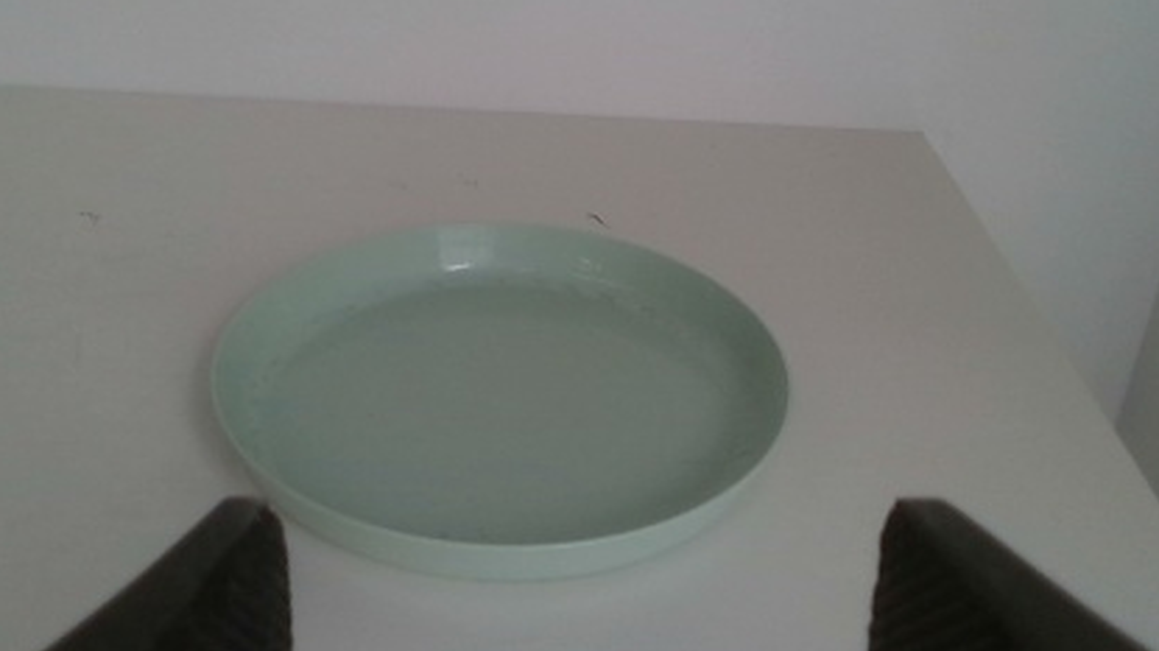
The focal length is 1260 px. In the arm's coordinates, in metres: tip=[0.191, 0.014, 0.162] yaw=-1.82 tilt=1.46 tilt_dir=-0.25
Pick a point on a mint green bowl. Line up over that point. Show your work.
Mint green bowl: pixel (501, 400)
Spot straight below the gripper: below the image
Offset right in the image ≈ -0.009 m
Offset up in the image ≈ 0.262 m
Image right, in the arm's axes = (cos(yaw), sin(yaw)) = (cos(-1.82), sin(-1.82)) = (-0.247, -0.969)
Image up, in the arm's axes = (-sin(yaw), cos(yaw)) = (0.969, -0.247)
Move = offset right × image right + offset up × image up = -0.009 × (-0.247, -0.969) + 0.262 × (0.969, -0.247) = (0.256, -0.056) m
New position = tip + move = (0.191, 0.014) + (0.256, -0.056) = (0.447, -0.042) m
Distance to move = √(0.256² + (-0.056)²) = 0.262 m
Lined up to begin with (within 0.02 m)? 0.262 ≥ 0.02, so no
